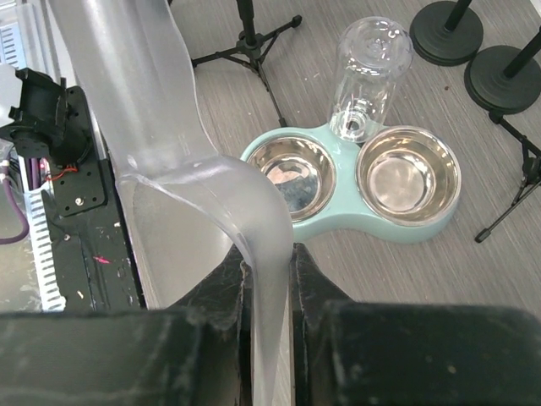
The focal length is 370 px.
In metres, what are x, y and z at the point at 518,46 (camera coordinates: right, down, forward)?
(0.387, -0.244, 0.550)

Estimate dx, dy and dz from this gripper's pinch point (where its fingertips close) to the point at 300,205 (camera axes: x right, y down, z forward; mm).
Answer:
(37, -14, 336)

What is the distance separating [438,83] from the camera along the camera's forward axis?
0.55 metres

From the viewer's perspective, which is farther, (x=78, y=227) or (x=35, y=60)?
(x=35, y=60)

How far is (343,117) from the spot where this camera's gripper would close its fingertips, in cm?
29.3

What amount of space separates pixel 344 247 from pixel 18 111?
41.8cm

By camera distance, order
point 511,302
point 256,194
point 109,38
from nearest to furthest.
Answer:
point 109,38 < point 256,194 < point 511,302

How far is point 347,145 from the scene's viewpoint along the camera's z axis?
1.542 ft

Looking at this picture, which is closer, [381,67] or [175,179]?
[175,179]

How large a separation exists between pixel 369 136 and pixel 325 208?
0.11 metres

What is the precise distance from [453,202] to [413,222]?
0.06 metres

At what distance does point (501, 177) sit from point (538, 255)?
115 millimetres

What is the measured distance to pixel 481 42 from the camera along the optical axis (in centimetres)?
54.1

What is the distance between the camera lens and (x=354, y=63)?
316 millimetres

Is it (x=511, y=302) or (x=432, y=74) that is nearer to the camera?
(x=511, y=302)

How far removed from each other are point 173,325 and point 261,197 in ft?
0.26

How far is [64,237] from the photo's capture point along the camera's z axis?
521mm

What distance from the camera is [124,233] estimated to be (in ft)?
1.71

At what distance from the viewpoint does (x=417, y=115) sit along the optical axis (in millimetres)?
534

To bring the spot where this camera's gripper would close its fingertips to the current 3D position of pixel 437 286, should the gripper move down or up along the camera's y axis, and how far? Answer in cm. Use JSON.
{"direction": "down", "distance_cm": 9.3}

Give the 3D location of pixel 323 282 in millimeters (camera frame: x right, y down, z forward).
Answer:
(14, 21, 96)

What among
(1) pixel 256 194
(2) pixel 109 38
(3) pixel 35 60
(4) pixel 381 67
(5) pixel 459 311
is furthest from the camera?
(3) pixel 35 60

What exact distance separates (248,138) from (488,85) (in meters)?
0.36

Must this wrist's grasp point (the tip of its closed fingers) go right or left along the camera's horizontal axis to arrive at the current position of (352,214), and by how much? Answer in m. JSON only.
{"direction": "right", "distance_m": 0.100}

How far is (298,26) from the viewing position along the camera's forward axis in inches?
23.07

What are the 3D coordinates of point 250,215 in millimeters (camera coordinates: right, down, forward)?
(-6, 4, 111)

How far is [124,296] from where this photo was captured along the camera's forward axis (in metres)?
0.50
